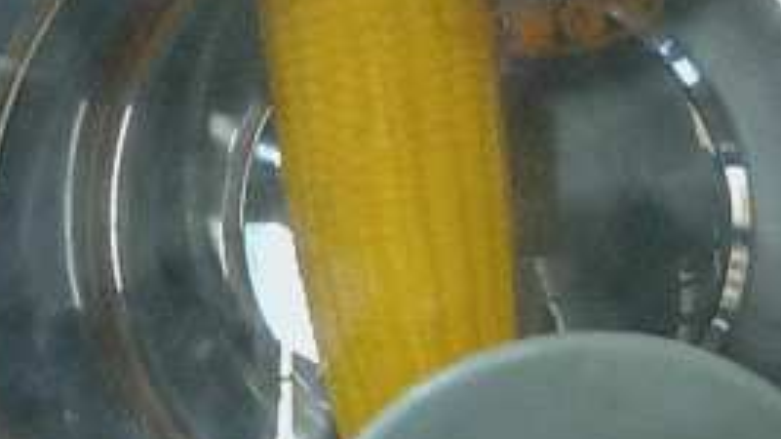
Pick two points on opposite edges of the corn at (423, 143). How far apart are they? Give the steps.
True size ≈ 4.2 cm
Endpoints: (281, 165), (501, 132)
Apparent size = sqrt((501 - 281)^2 + (165 - 132)^2) = 222 px
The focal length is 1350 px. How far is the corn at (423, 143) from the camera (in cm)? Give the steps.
Depth = focal length * true size / apparent size = 1350 * 4.2 / 222 = 25.5 cm
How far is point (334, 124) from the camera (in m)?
0.249
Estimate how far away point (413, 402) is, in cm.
16.2
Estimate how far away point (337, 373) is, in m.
0.270
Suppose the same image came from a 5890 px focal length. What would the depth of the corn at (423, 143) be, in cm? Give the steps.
Depth = focal length * true size / apparent size = 5890 * 4.2 / 222 = 111.4 cm
